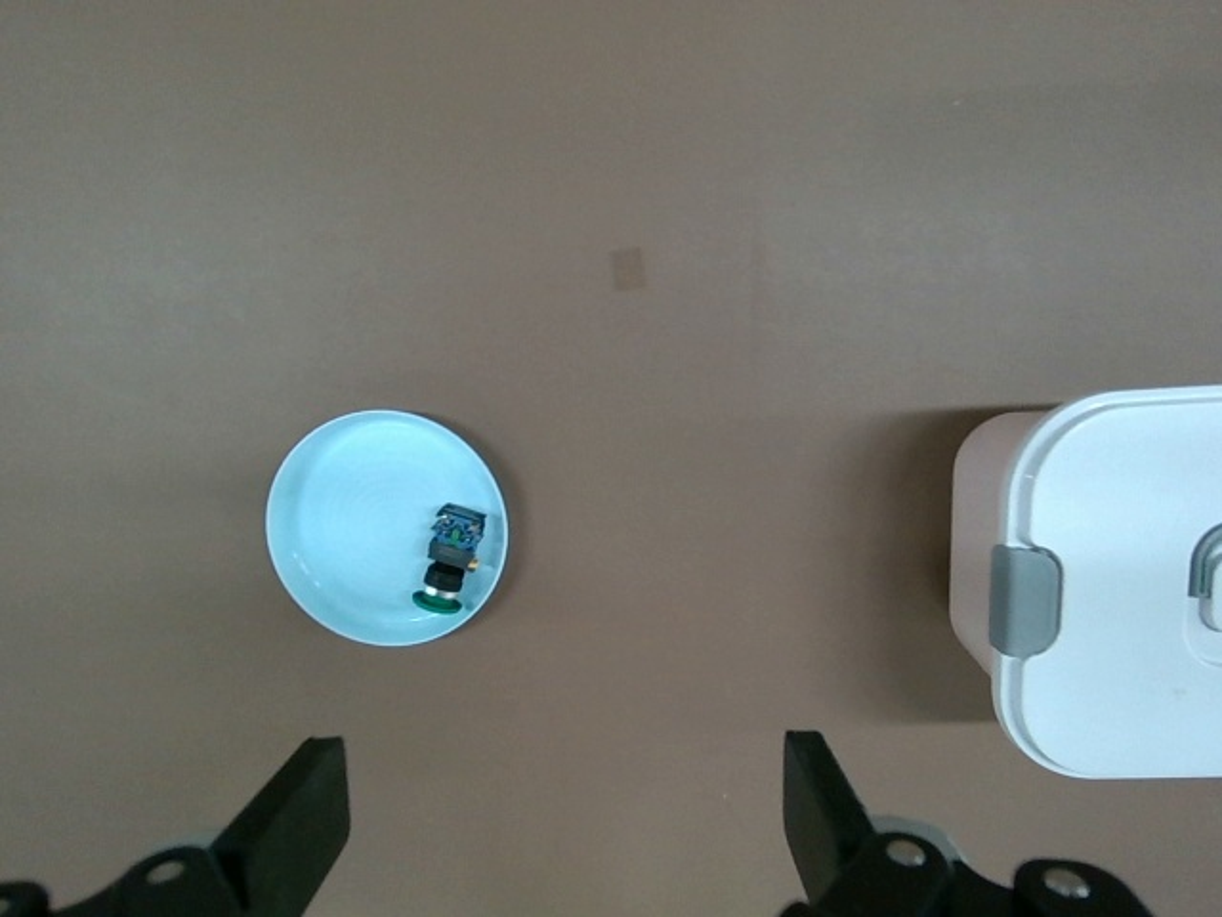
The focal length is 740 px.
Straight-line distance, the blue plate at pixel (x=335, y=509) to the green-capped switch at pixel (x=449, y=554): 10 centimetres.
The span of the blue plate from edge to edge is 19 centimetres.
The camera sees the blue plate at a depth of 58 centimetres.
